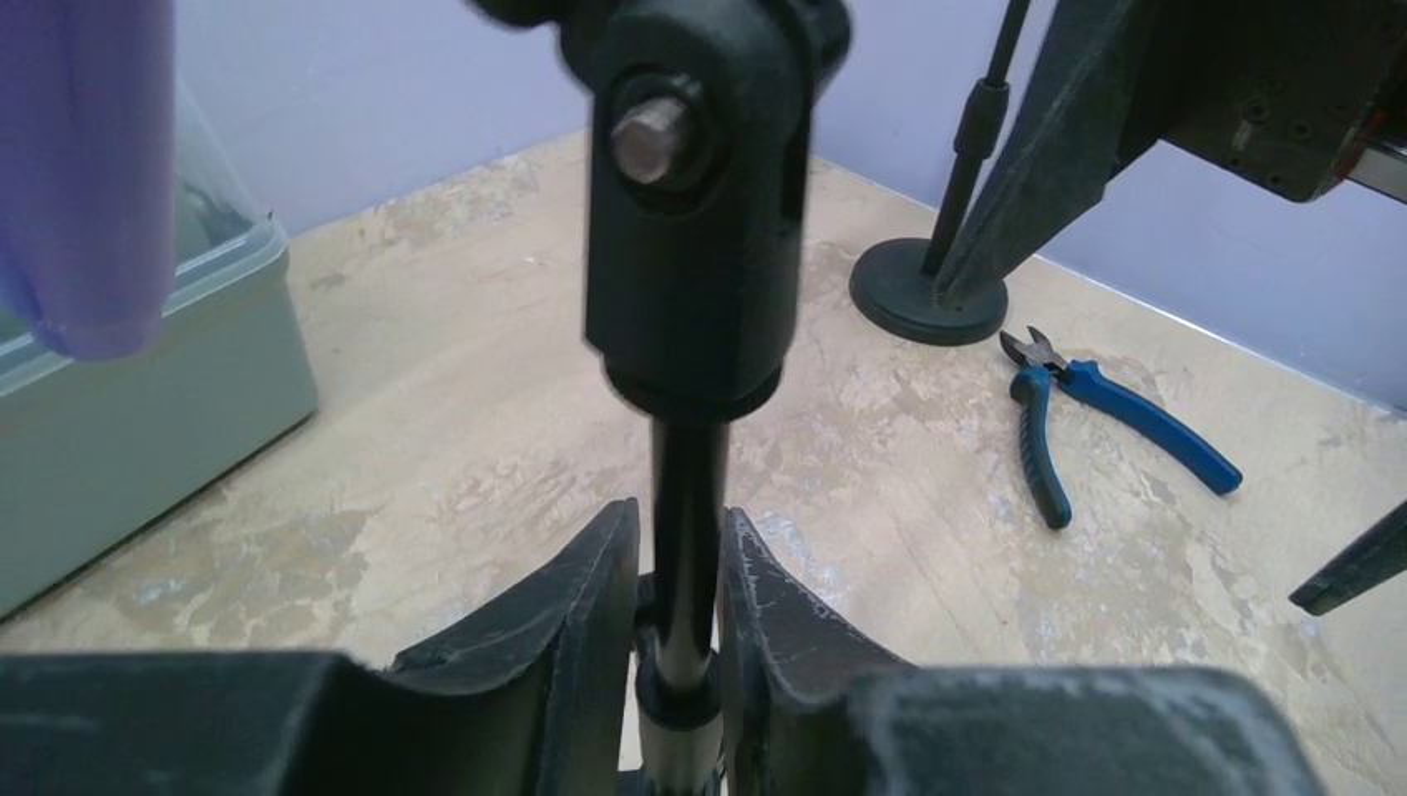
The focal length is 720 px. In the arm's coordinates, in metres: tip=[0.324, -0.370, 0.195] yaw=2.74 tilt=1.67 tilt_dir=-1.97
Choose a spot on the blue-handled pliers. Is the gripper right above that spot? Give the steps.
Blue-handled pliers: pixel (1077, 373)
Where the gripper would land: below the picture
Gap right in the picture ~ 0.236 m
Gap up in the picture ~ 0.242 m
Picture right, in the arm's axes = (cos(yaw), sin(yaw)) = (cos(2.74), sin(2.74)) = (-0.920, 0.391)
Picture up, in the arm's axes = (-sin(yaw), cos(yaw)) = (-0.391, -0.920)
Move = gap right * picture right + gap up * picture up = 0.236 * (-0.920, 0.391) + 0.242 * (-0.391, -0.920) = (-0.312, -0.130) m
Target = tip + move = (0.324, -0.370) + (-0.312, -0.130) = (0.012, -0.500) m
Length of the move = sqrt((-0.312)**2 + (-0.130)**2) = 0.338 m
Lined up (within 0.02 m)? 0.338 >= 0.02, so no
